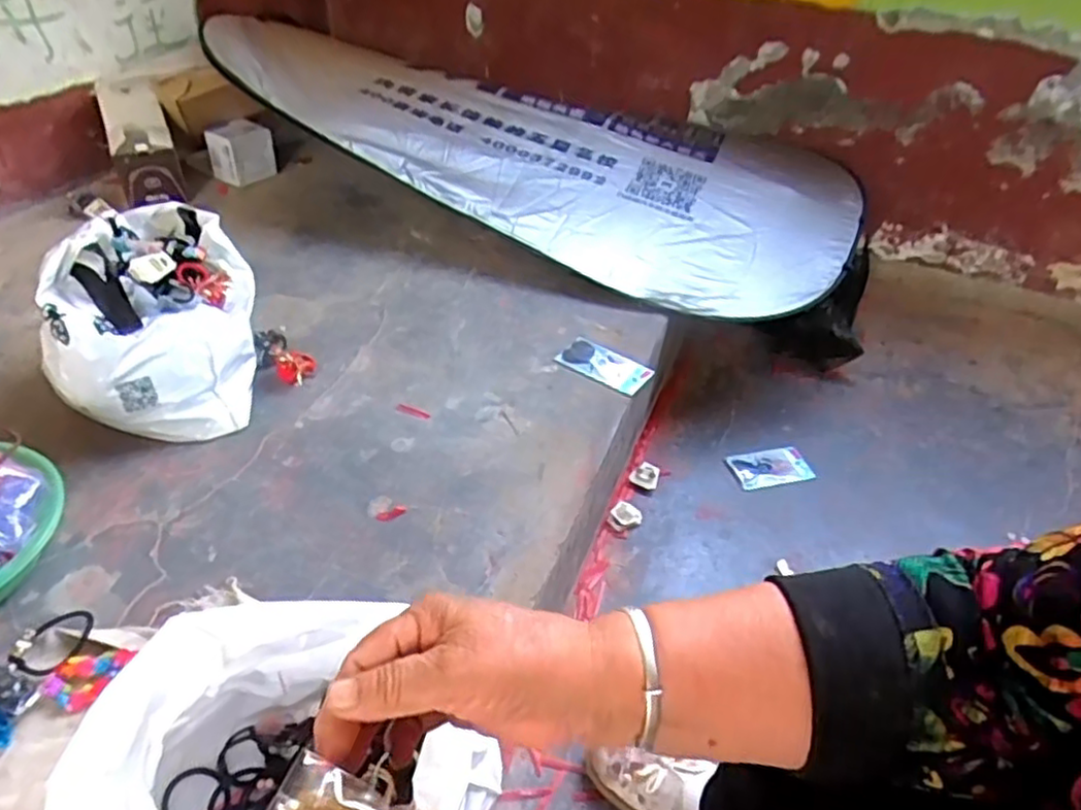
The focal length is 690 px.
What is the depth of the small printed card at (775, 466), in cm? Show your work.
Edges: (725, 459), (815, 477)
Real size ≈ 15.6 cm
Size in pixels = √((815 - 725)² + (477 - 459)²) = 92 px
Depth = focal length · real size / size in pixels = 690 · 15.6 / 92 = 117.0 cm
